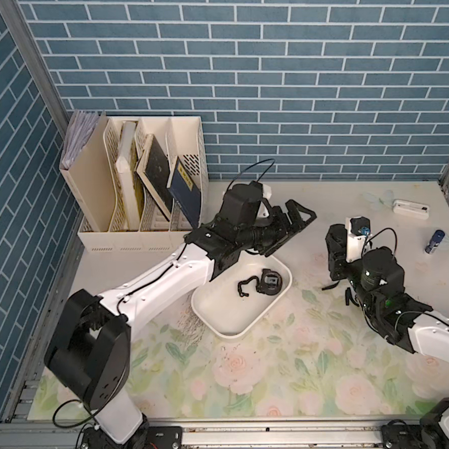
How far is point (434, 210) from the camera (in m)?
1.166
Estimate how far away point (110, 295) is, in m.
0.484
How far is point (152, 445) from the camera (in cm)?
74.6
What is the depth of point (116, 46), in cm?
92.1
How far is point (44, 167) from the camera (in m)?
0.990
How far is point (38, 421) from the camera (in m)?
0.792
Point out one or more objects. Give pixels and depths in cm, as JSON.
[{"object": "black cover book", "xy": [153, 169], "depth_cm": 101.3}, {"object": "white and yellow book", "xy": [126, 164], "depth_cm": 89.5}, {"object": "white rectangular box", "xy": [421, 210], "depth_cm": 113.9}, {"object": "blue cover book", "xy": [187, 196], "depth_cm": 105.1}, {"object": "beige file folder", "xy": [85, 163], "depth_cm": 87.8}, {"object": "small blue bottle", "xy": [439, 235], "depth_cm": 99.2}]
